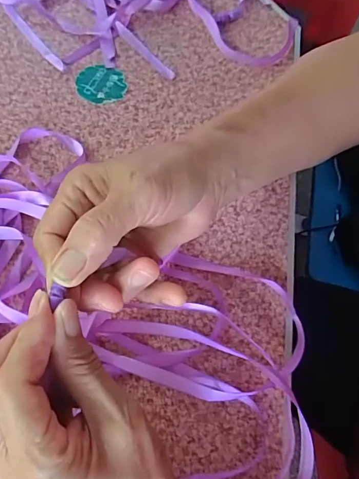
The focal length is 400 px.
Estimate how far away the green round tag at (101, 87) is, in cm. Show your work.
Edge pixels: (75, 84), (128, 84)
True span: about 4.8 cm
Span in pixels = 128 - 75 = 53 px
Depth = focal length * true span / span in pixels = 400 * 4.8 / 53 = 36.2 cm
